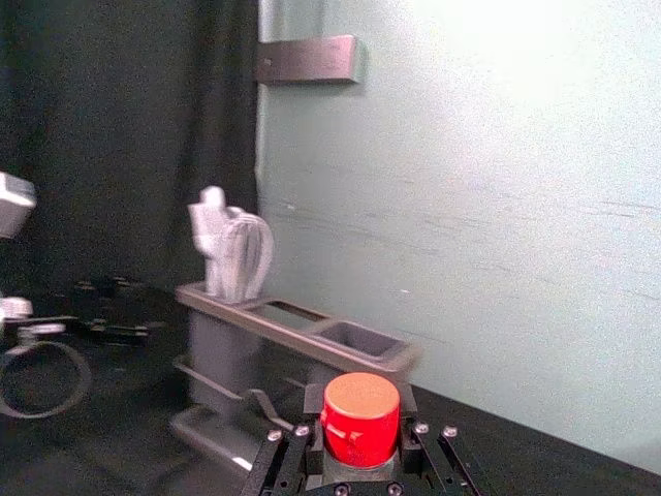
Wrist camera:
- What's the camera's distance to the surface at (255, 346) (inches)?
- The depth is 15.9 in.
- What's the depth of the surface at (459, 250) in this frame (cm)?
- The depth is 80.6 cm.
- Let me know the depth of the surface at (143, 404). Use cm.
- 45.2 cm.
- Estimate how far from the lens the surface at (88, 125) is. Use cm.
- I'd say 79.8 cm.
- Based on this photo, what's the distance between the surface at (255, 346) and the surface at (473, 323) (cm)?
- The distance is about 54.9 cm.
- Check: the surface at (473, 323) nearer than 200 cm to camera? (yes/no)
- Yes
